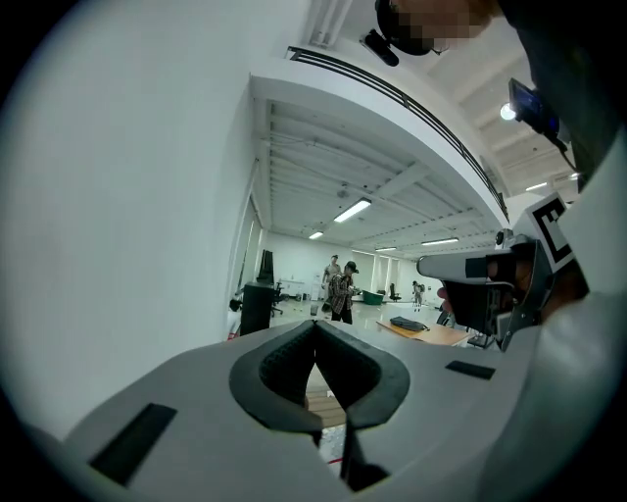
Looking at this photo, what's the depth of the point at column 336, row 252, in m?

5.11

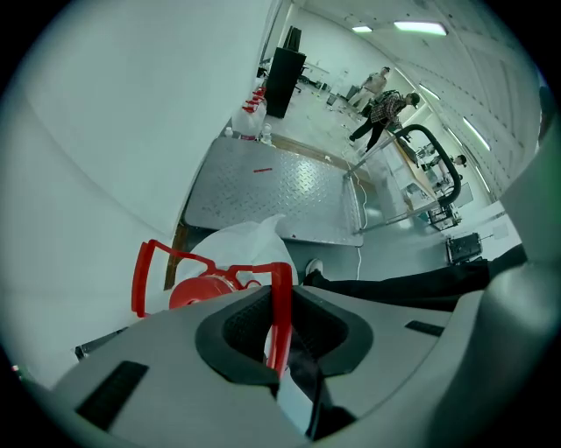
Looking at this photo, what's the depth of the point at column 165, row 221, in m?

0.48

